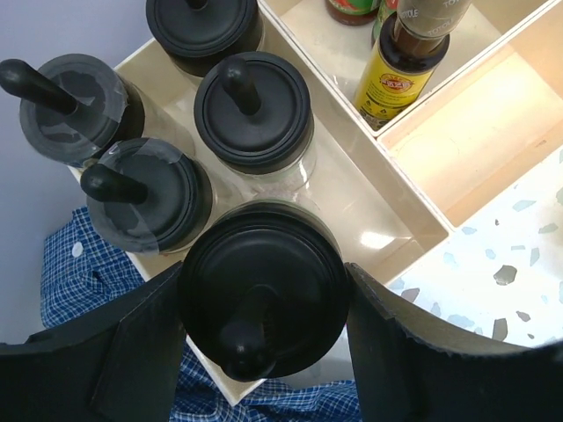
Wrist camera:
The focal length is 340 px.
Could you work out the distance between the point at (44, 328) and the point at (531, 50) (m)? Looks like 0.472 m.
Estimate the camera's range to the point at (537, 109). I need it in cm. Its depth is about 27.2 cm.
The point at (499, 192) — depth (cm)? 20.5 cm.
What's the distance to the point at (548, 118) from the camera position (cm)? Roughly 27.1 cm.
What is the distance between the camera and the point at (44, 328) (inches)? The camera is 12.0 in from the point at (44, 328).
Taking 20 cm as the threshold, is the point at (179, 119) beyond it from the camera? Yes.
